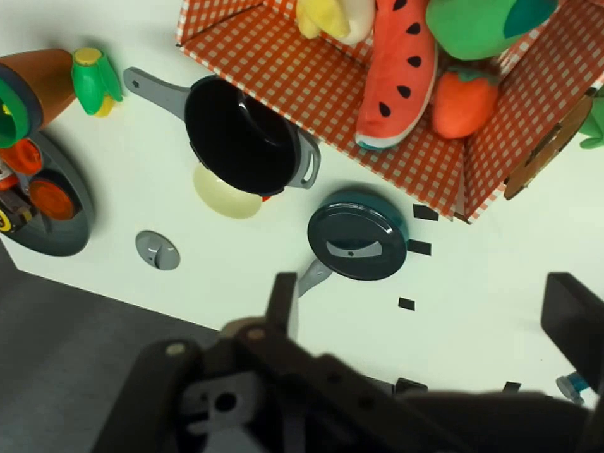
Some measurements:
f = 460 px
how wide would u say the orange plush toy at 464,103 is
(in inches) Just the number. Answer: 1.9
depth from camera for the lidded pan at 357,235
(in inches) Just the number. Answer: 19.8
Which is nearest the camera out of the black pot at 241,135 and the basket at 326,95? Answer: basket
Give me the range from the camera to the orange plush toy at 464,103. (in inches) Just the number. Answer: 14.1
